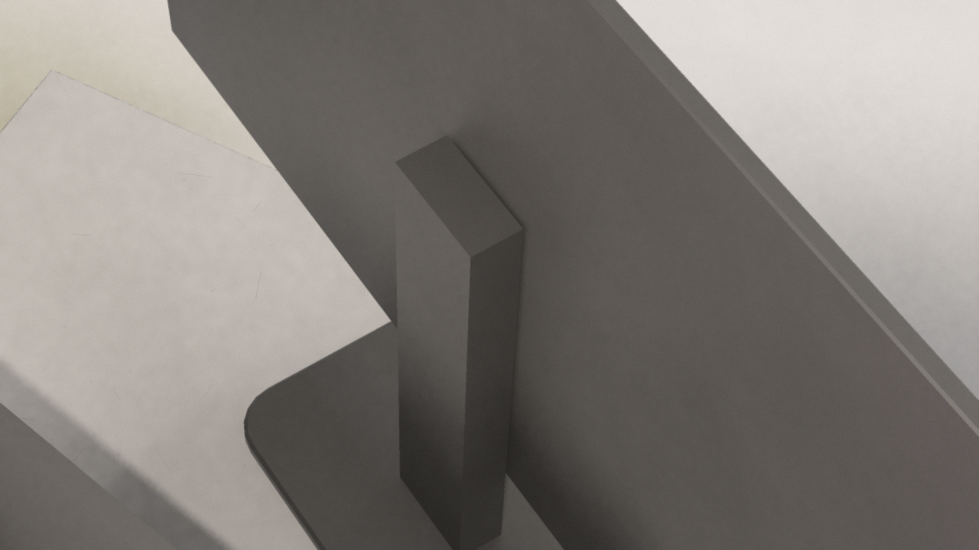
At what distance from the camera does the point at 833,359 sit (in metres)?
0.666

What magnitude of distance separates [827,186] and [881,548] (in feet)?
4.192

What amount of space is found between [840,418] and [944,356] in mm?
1209

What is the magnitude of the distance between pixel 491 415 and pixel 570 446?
0.165 feet

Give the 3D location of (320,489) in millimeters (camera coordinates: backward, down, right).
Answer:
(-1077, 108, -86)

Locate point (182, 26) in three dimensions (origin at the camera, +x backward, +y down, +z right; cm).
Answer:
(-113.7, -13.3, -16.4)

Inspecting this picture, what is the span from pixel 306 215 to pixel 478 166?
1.117 ft

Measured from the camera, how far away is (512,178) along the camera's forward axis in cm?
82.8

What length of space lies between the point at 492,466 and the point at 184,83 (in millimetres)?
1078

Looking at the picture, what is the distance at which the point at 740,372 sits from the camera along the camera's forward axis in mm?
731

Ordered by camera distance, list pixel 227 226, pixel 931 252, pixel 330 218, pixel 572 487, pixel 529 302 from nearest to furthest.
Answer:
pixel 529 302
pixel 572 487
pixel 330 218
pixel 227 226
pixel 931 252

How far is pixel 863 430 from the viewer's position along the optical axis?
2.203ft

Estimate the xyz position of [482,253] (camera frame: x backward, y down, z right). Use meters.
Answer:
(-0.835, -0.009, -0.003)

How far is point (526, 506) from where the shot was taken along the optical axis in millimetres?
1074

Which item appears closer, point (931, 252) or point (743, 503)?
point (743, 503)

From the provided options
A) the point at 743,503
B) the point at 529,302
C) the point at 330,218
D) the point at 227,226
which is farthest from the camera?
the point at 227,226

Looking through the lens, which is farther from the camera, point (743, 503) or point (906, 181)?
point (906, 181)

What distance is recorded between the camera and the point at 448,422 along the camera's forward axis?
0.962 meters

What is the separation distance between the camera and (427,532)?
1.065 m

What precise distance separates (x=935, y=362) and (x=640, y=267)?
161 millimetres

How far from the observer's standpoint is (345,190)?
1024 millimetres

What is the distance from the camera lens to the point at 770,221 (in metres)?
0.659

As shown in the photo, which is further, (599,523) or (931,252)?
(931,252)
